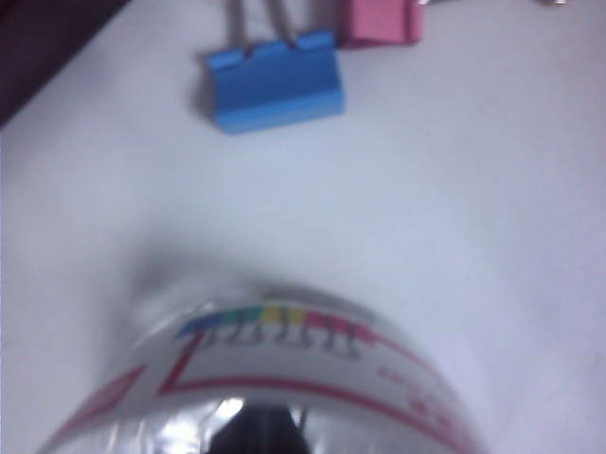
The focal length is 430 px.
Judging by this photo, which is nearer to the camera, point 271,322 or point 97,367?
point 271,322

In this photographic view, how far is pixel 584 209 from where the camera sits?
95 mm

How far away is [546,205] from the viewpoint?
0.311ft

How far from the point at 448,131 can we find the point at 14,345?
0.11 metres

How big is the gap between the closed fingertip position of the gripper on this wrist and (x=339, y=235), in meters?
0.04

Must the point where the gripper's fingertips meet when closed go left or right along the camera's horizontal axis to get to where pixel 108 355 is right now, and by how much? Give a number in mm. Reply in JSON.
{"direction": "left", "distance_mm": 40}

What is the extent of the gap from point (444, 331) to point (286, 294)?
39 millimetres

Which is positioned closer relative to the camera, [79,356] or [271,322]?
[271,322]

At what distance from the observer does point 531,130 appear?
91mm

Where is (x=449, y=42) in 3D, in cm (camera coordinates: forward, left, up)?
(8.7, -2.8, 3.8)

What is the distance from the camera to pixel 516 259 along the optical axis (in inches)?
3.85

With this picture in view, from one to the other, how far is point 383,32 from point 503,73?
0.03m

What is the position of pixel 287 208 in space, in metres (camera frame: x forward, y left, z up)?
(0.096, 0.005, 0.004)

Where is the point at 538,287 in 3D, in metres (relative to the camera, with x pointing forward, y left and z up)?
(0.099, -0.052, -0.014)

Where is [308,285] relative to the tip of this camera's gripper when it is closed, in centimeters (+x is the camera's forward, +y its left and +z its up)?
(0.5, -0.9, 2.5)

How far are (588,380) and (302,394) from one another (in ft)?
0.26

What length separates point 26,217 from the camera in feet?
0.32

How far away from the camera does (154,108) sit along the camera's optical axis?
0.09 meters

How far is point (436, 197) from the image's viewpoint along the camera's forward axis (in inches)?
3.73

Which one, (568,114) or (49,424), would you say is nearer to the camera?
(568,114)

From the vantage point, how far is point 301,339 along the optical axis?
0.253 feet

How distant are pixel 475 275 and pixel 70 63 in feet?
0.33

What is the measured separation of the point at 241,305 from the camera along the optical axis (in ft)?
0.30

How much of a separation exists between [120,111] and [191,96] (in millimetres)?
16
